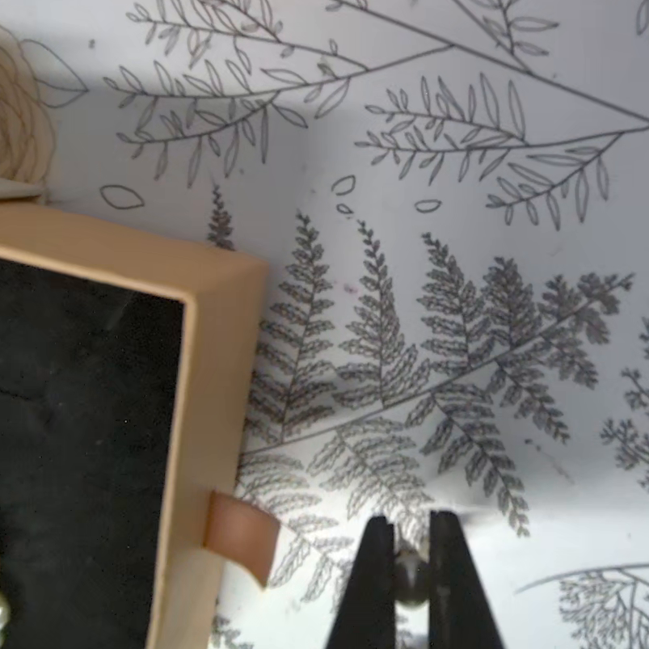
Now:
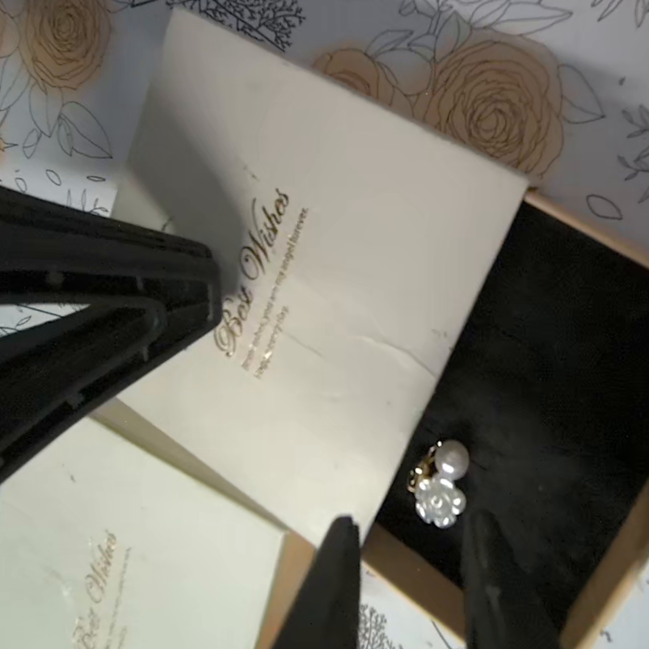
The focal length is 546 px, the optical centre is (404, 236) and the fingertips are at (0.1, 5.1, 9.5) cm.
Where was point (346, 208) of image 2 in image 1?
out of view
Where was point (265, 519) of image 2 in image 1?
out of view
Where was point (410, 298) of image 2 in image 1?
out of view
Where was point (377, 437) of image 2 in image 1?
out of view
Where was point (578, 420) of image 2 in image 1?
[103, 466]
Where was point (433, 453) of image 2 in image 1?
out of view
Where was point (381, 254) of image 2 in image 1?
out of view
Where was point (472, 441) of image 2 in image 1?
[4, 534]
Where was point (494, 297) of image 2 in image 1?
out of view
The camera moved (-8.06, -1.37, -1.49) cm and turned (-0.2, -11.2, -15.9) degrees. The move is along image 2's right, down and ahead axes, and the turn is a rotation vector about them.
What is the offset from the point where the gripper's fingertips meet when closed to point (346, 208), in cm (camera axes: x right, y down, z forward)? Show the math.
Same point in image 1: out of view, so can't triangulate
Depth ≈ 11.8 cm
Right of the camera = (x - centre x) * depth / focal length = (346 - 404) * 11.8 / 546 = -1.3 cm
Down from the camera = (y - centre y) * depth / focal length = (208 - 236) * 11.8 / 546 = -0.6 cm
From the fingertips = (right, down, depth) - fingertips = (-1.3, -0.6, 11.8) - (0.1, 5.1, 9.5) = (-1.4, -5.7, 2.3) cm
Between the fingers? no
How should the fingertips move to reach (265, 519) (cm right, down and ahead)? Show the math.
Same point in image 1: out of view, so can't triangulate
Depth ≈ 13.1 cm
Right of the camera ≈ -3.4 cm
Down from the camera ≈ 6.3 cm
From the fingertips = (right, down, depth) - fingertips = (-3.4, 6.3, 13.1) - (0.1, 5.1, 9.5) = (-3.5, 1.2, 3.6) cm
Between the fingers? no
